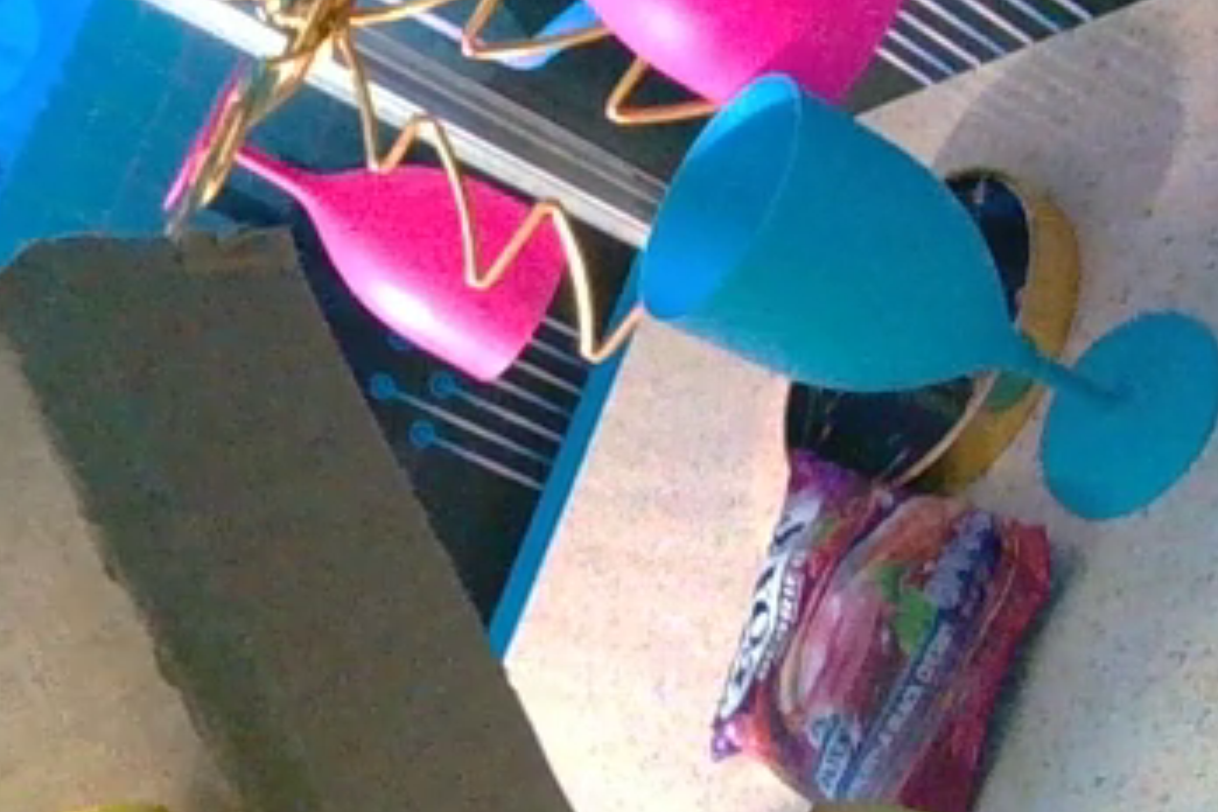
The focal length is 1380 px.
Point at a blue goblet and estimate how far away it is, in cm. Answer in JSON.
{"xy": [817, 253], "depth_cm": 38.1}
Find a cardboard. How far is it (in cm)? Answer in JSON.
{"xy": [92, 544], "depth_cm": 9.4}
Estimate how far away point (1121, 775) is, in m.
0.394
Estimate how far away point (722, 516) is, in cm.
68.8
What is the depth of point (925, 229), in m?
0.397
